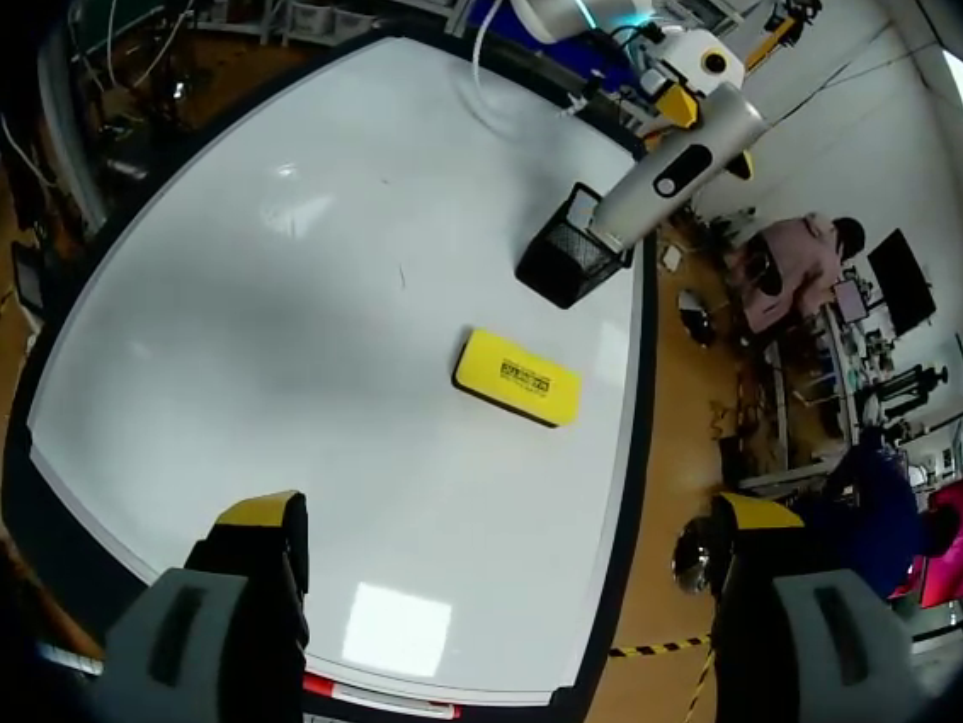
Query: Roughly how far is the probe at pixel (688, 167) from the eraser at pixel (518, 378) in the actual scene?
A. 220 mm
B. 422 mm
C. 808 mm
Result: A
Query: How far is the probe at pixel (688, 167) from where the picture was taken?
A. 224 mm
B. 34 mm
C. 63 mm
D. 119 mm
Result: A
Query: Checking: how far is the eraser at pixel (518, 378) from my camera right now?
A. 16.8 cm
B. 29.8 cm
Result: B
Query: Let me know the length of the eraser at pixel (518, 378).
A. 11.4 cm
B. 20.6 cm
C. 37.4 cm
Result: A
